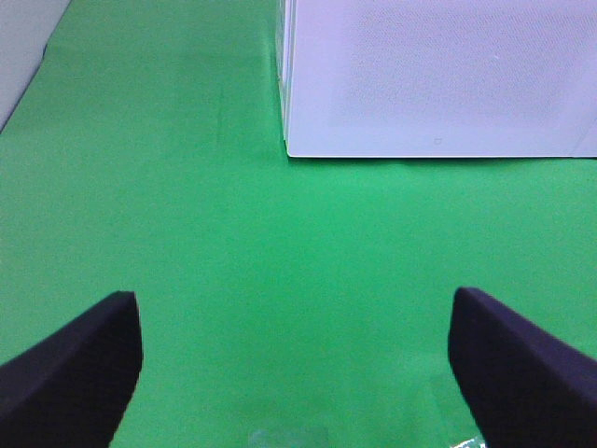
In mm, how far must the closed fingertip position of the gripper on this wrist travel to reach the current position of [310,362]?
265

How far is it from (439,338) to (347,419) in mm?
104

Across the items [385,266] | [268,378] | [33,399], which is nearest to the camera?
[33,399]

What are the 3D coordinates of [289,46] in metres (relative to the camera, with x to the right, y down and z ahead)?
(-0.007, -0.147, 0.430)

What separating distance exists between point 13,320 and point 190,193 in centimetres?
19.2

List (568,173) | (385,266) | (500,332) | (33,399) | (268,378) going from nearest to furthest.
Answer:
(33,399), (500,332), (268,378), (385,266), (568,173)

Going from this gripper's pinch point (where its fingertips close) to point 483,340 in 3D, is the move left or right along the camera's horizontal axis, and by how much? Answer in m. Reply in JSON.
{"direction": "right", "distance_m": 0.042}

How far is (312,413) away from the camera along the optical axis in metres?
0.342

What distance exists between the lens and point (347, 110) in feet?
1.514

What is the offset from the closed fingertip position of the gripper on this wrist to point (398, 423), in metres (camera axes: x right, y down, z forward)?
(0.075, 0.129, 0.219)

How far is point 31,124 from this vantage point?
1.805 ft

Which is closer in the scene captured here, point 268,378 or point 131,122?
point 268,378

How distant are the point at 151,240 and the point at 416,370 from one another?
264 mm

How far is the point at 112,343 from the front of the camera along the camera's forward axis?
102 millimetres

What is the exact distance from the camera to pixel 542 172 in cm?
52.6

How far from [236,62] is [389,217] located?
339mm

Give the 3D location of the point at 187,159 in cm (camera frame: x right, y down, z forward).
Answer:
(-12.4, -5.0, 52.0)

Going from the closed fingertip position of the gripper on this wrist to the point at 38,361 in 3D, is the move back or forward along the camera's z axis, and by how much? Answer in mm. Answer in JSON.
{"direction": "back", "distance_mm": 37}

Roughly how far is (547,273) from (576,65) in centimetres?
20.2

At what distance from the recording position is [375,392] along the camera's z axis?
13.95 inches

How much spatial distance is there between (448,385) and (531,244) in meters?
0.180

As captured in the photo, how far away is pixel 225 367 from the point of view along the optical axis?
1.190ft

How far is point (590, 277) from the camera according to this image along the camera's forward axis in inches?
16.98

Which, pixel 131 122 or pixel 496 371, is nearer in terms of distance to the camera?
pixel 496 371

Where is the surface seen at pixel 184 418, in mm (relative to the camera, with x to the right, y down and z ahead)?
(-82, 156, 337)

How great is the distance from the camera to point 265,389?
352 mm

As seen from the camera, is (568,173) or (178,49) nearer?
(568,173)
